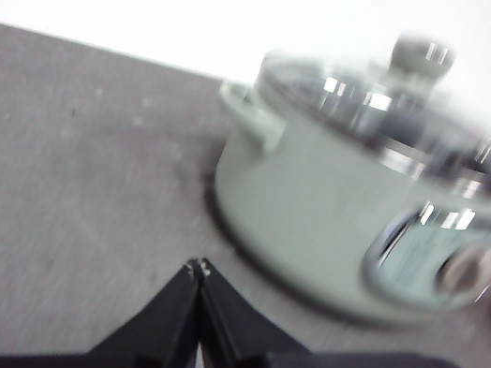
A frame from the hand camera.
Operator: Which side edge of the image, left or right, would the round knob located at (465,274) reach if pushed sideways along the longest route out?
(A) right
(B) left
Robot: (B) left
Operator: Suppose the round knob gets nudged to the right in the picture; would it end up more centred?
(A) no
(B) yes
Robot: (A) no
